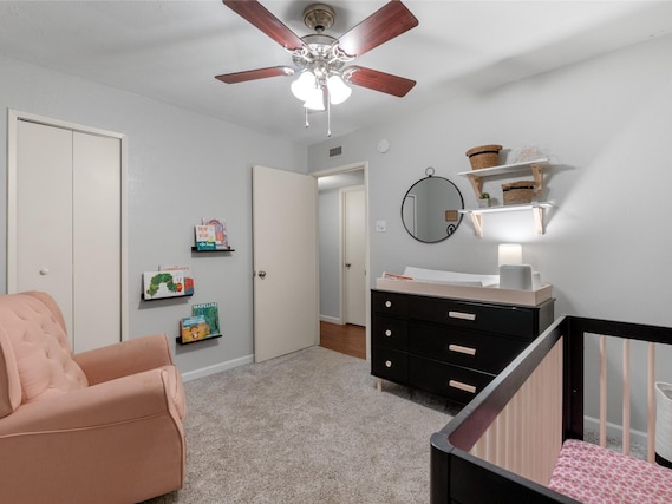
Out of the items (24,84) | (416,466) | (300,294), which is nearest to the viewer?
(416,466)

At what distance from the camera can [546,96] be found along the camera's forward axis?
2.27m

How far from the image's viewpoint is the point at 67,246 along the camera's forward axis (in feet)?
7.46

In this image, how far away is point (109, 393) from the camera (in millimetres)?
1299

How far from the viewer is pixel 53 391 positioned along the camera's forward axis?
142 cm

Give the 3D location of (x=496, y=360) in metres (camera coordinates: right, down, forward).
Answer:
(0.98, 0.66, 2.04)

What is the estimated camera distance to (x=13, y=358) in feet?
4.13

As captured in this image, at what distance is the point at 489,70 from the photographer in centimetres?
225

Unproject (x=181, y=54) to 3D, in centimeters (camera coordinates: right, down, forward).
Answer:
(-96, -122, 204)

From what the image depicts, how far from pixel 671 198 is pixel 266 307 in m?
3.10

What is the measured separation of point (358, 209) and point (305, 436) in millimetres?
3406

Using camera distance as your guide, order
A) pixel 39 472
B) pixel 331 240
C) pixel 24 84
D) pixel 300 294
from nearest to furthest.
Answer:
pixel 39 472 < pixel 24 84 < pixel 300 294 < pixel 331 240

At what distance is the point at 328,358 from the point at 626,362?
8.31 feet

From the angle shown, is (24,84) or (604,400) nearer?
(604,400)

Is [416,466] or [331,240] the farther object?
[331,240]

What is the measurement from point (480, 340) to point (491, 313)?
0.20 m

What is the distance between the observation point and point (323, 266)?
529 centimetres

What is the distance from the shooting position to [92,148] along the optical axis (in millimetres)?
2387

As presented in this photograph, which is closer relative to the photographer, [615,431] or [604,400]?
[604,400]

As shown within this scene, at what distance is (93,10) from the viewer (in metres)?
1.64

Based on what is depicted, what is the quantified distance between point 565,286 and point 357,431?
1648 mm

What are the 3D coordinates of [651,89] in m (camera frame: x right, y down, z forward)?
(1.80, -0.93, 1.92)

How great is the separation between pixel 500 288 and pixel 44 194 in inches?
118
